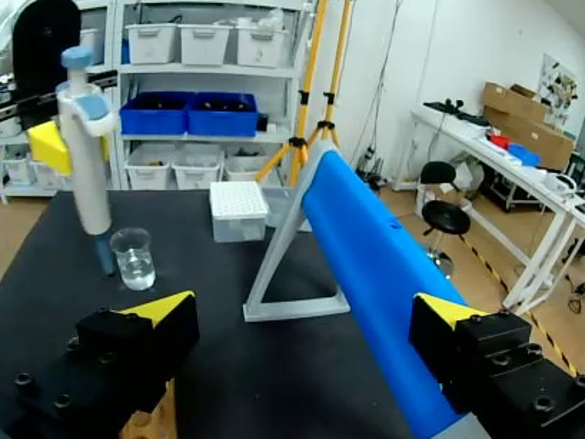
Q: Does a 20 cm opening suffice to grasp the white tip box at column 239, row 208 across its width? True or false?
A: true
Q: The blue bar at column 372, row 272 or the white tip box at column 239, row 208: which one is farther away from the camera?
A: the white tip box
